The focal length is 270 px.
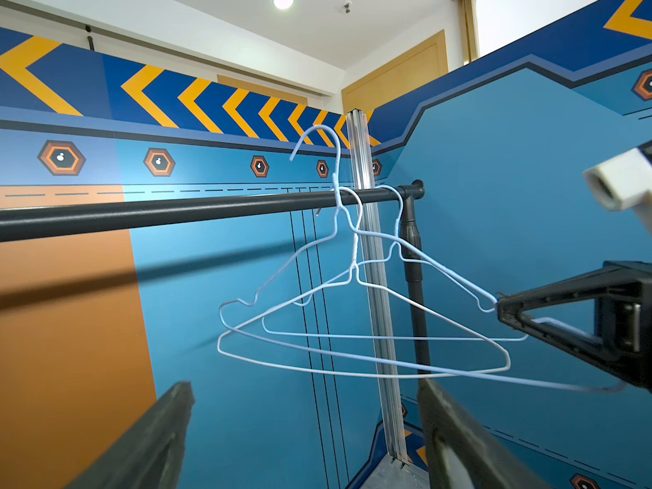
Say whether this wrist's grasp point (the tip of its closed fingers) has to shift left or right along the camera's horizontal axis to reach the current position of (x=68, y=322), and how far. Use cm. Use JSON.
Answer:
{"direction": "left", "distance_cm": 33.1}

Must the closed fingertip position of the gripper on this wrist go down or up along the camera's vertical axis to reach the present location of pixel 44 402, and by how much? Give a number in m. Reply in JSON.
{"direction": "down", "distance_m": 0.135}

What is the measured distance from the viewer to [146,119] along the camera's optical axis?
41.1cm

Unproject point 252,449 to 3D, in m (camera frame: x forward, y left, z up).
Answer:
(0.532, 0.145, -0.374)

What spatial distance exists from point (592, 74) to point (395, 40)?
7.387ft

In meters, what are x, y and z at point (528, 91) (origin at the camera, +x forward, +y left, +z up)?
(0.549, -0.384, 0.275)

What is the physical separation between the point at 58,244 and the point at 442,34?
2.549m

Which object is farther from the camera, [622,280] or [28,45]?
[28,45]

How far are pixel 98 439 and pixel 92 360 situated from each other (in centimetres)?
10.2

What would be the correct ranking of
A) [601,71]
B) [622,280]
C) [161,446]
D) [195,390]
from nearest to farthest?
[161,446] < [622,280] < [195,390] < [601,71]

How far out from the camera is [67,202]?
1.127 feet

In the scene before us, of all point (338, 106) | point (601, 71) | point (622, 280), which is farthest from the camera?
point (338, 106)

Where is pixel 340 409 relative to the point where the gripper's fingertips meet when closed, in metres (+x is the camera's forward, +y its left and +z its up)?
(0.632, -0.042, -0.355)

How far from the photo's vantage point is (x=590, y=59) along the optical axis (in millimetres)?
492

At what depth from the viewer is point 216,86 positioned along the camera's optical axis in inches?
19.72

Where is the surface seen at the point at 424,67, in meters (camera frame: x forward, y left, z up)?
(2.174, -0.759, 1.290)

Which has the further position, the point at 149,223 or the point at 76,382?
the point at 76,382

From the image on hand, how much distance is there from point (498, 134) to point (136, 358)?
0.764 m

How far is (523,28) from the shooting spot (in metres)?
1.747

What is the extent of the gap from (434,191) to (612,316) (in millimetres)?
531

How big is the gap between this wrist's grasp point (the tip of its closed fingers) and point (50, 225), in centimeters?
18.8

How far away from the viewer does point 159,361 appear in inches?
16.36

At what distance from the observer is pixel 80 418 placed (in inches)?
13.51

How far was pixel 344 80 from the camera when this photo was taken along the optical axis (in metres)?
2.747

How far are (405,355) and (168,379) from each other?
62.8cm

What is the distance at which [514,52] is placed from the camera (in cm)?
55.5

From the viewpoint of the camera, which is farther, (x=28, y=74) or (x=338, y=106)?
(x=338, y=106)
